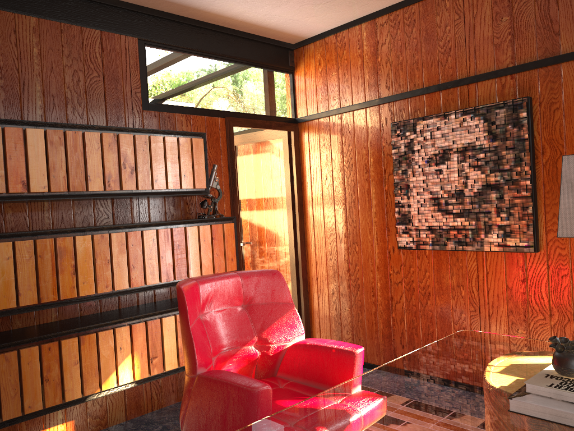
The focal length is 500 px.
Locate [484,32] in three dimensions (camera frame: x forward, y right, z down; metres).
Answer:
(2.96, 1.18, -1.09)

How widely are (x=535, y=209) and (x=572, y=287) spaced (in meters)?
0.46

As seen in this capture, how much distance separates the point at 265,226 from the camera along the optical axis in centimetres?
434

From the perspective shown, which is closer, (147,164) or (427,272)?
(147,164)

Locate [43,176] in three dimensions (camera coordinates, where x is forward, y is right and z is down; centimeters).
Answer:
(245, -120, -19)

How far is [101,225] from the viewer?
2791 mm

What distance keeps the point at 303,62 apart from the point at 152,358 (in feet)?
8.38

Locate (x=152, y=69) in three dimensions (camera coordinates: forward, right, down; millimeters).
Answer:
(3252, -882, -955)

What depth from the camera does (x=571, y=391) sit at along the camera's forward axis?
1.35m

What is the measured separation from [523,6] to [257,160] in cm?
233

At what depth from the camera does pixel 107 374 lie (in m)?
2.65

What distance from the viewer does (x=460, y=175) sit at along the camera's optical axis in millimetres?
3069

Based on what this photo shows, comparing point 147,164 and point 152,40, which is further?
point 152,40

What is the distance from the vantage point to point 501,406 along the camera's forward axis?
145 centimetres

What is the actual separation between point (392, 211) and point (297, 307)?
1.23 meters

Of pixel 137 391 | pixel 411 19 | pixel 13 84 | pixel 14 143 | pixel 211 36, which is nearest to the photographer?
pixel 14 143

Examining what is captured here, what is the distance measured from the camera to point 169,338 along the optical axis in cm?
290

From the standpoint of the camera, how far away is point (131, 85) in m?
3.12

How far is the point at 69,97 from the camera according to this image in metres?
2.86

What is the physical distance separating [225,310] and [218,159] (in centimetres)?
155

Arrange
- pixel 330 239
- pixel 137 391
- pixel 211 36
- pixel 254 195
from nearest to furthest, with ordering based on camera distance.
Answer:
pixel 137 391 < pixel 211 36 < pixel 330 239 < pixel 254 195

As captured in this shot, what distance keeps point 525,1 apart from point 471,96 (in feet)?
1.88
